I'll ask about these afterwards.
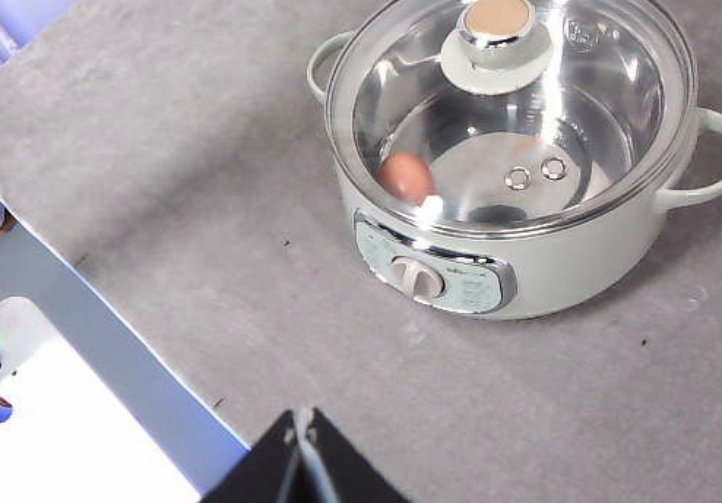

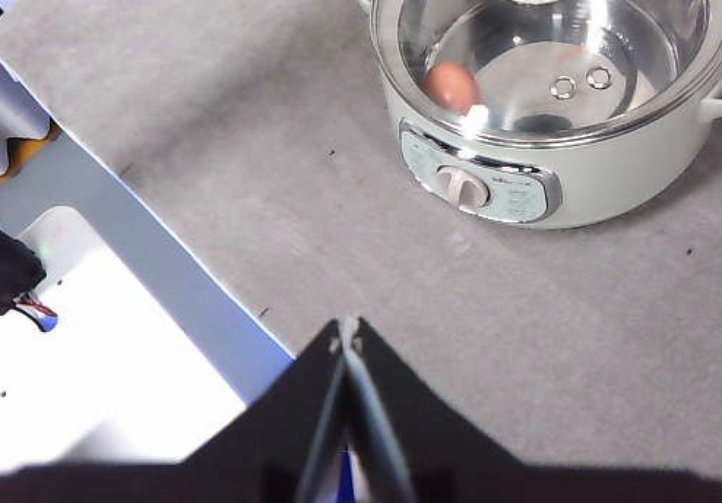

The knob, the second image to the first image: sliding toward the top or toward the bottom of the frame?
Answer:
Toward the bottom.
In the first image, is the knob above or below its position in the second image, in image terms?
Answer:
Below.
